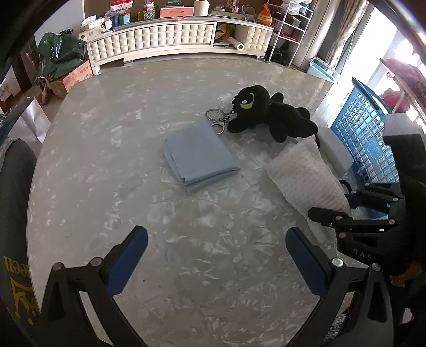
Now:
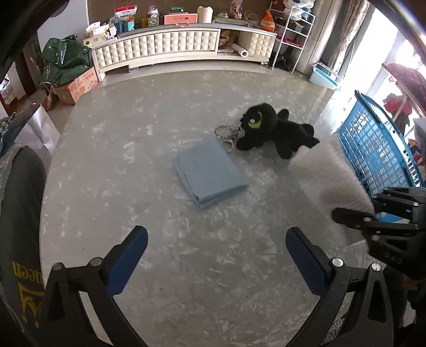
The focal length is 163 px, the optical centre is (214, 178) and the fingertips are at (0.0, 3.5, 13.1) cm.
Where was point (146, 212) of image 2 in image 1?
[130, 196]
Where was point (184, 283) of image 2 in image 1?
[170, 275]
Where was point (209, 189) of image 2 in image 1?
[197, 171]
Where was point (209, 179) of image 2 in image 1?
[198, 161]
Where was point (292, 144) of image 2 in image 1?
[287, 126]
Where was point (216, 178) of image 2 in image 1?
[205, 159]
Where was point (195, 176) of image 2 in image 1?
[182, 157]
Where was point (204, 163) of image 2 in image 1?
[192, 145]
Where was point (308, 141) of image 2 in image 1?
[303, 124]
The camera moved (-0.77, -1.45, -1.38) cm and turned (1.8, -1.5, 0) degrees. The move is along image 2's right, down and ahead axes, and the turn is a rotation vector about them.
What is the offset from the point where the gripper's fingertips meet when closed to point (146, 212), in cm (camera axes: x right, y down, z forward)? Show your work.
Same point in image 1: (130, 196)
Lens distortion: too large to triangulate
Estimated depth ≈ 17.9 cm
Right of the camera ≈ -8.2 cm
Down from the camera ≈ 3.9 cm
Offset = (right, down, depth) − fingertips = (-8.2, 3.9, 17.9) − (0.0, 3.5, 13.1) = (-8.2, 0.4, 4.8) cm
Between the fingers? no
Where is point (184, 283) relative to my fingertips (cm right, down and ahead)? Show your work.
Same point in image 1: (170, 275)
Lens distortion: too large to triangulate
Estimated depth ≈ 14.7 cm
Right of the camera ≈ -3.2 cm
Down from the camera ≈ 11.3 cm
Offset = (right, down, depth) − fingertips = (-3.2, 11.3, 14.7) − (0.0, 3.5, 13.1) = (-3.2, 7.8, 1.6) cm
Between the fingers? no
